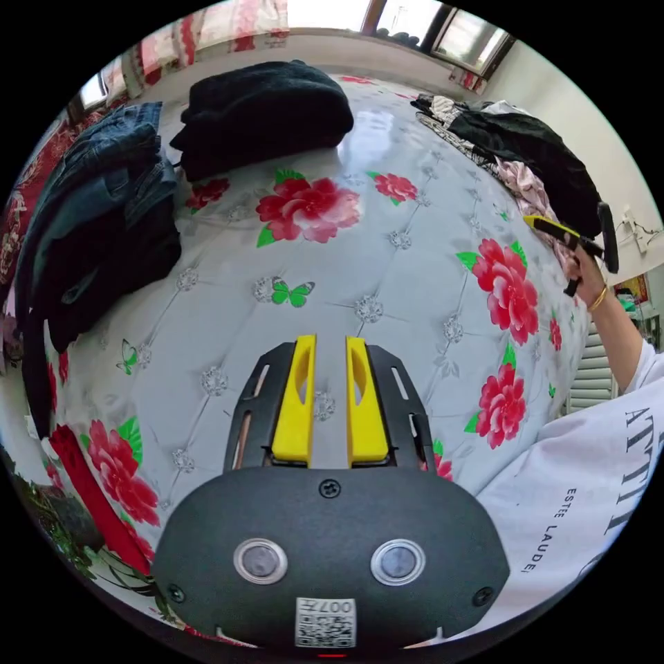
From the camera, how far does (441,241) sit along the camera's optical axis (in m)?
0.282

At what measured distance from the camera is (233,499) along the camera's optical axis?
40 millimetres

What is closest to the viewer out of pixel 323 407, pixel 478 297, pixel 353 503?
pixel 353 503

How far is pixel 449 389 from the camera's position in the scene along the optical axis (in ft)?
0.790

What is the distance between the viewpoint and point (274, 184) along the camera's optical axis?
0.885 ft

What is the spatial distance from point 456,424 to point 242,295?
34.8 cm

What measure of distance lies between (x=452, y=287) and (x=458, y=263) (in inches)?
2.13

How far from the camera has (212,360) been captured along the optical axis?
0.708ft

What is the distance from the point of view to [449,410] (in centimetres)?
23.6

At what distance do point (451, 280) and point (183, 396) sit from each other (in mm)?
425

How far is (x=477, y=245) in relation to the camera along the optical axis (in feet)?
0.962

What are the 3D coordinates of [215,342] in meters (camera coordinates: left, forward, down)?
(0.150, 0.220, 0.006)

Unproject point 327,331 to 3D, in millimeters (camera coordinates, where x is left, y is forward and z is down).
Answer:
(8, 236, -8)

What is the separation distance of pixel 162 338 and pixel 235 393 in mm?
140

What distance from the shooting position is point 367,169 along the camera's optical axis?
0.299m

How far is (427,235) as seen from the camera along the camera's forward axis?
281 millimetres

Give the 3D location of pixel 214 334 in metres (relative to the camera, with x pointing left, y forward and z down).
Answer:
(0.153, 0.221, -0.005)

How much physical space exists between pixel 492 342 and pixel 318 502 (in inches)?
13.72

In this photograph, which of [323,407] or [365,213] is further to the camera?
[365,213]

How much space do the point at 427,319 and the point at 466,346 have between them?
8.0 centimetres

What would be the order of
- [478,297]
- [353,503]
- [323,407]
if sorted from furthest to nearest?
1. [478,297]
2. [323,407]
3. [353,503]

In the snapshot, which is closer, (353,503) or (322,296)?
(353,503)
